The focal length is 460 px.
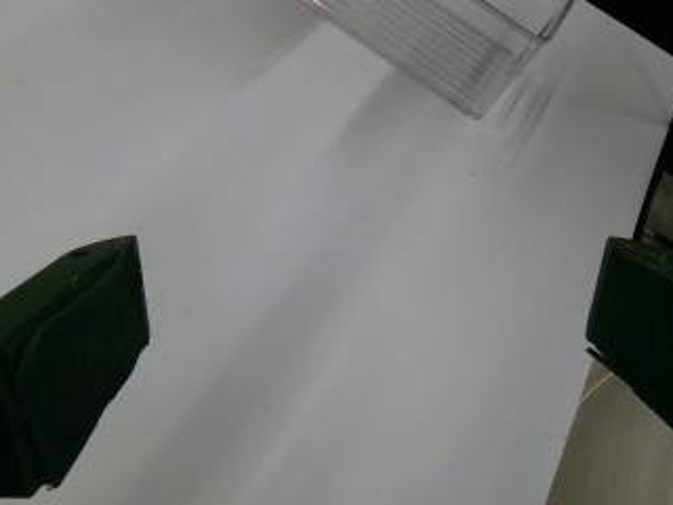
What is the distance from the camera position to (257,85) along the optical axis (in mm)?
290

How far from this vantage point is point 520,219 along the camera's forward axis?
0.301m

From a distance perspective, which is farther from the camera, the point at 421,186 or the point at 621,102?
the point at 621,102

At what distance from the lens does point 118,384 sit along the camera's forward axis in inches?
3.15

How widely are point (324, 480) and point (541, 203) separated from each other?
0.229 meters

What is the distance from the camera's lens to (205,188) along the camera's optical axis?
0.816ft

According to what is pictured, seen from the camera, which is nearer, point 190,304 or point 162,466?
point 162,466

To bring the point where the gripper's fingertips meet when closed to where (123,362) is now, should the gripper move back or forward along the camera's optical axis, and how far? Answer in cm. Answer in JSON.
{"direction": "back", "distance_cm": 3.1}

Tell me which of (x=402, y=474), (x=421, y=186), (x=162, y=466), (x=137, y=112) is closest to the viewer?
(x=162, y=466)

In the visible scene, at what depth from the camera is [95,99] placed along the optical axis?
254mm

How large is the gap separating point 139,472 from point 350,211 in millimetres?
166

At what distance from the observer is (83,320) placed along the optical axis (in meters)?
0.069

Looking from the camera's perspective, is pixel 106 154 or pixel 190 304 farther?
pixel 106 154

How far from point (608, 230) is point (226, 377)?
0.909 feet

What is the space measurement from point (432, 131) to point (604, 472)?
0.227 meters

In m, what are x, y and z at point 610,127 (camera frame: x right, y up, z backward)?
(0.227, 0.103, -0.373)

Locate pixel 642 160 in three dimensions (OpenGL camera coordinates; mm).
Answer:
(248, 74, -366)

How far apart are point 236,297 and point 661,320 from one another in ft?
0.602

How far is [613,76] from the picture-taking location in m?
0.407

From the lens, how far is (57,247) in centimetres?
21.4

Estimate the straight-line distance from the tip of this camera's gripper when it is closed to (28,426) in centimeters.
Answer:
7.6

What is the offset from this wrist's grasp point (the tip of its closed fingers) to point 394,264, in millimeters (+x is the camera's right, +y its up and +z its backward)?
(22, 0, -148)

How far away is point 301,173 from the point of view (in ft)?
0.886

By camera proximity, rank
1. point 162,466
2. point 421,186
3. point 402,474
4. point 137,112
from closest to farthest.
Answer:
point 162,466
point 402,474
point 137,112
point 421,186

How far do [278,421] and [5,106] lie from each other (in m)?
0.216

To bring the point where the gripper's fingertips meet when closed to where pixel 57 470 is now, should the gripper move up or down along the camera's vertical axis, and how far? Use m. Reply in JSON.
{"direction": "down", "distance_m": 0.024}

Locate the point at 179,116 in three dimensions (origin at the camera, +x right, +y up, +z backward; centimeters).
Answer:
(-9.1, 7.9, -26.4)
